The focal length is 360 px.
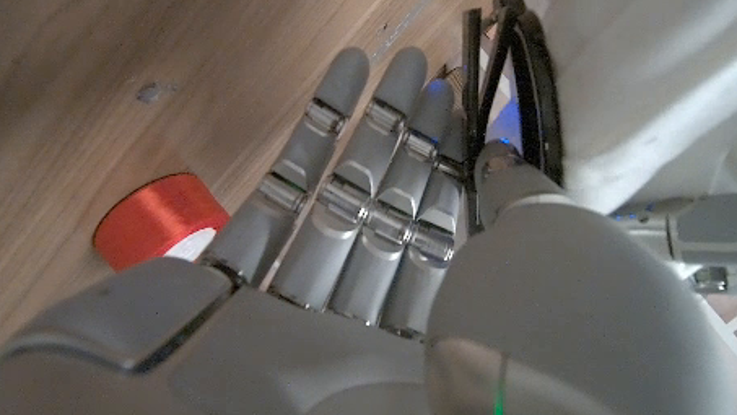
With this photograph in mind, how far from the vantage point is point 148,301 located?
6.8cm

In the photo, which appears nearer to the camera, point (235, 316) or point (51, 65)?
point (235, 316)

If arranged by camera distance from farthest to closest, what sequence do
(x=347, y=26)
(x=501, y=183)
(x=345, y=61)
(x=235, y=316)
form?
(x=347, y=26) > (x=345, y=61) > (x=501, y=183) > (x=235, y=316)

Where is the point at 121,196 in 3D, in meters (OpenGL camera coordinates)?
(-0.167, 0.007, -0.249)

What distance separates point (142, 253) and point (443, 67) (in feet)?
1.814

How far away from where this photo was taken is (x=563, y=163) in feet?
0.351

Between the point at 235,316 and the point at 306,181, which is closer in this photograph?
the point at 235,316

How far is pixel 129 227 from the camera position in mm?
254

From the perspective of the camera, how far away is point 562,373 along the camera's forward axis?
47 millimetres

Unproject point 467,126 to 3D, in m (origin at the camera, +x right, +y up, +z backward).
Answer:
(0.032, 0.024, -0.119)

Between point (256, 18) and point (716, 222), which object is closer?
point (716, 222)

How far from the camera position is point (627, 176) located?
104mm

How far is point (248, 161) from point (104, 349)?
31.3cm

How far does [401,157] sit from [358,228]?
0.026 m

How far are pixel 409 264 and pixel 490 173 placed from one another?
0.035m

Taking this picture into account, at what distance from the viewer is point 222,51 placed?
0.224 m

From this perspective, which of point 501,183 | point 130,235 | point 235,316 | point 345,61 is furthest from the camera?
point 130,235

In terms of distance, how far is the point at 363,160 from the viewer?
113 mm

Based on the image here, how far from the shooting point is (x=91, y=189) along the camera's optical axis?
0.225m

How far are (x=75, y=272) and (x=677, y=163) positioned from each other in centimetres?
36.0

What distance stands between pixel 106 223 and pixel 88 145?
0.075 meters

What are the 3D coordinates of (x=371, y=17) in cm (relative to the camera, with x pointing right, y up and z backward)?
(0.3, 15.5, -33.0)

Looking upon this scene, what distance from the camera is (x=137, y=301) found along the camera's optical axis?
67mm
